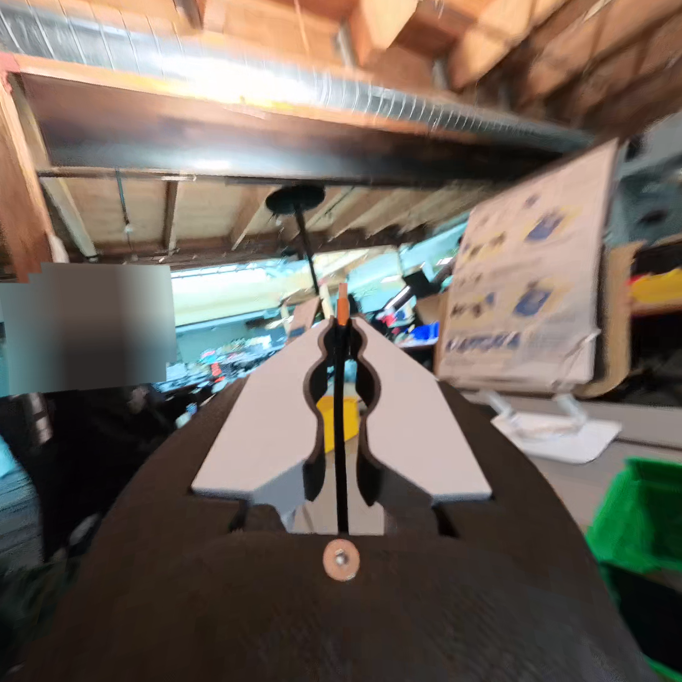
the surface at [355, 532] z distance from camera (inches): 18.5
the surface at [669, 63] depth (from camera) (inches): 164.5
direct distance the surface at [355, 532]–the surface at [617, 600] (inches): 12.5
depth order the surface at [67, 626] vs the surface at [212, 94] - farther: surface at [212, 94]
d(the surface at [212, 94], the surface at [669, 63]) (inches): 235.4
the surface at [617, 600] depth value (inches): 9.3
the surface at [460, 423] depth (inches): 3.1
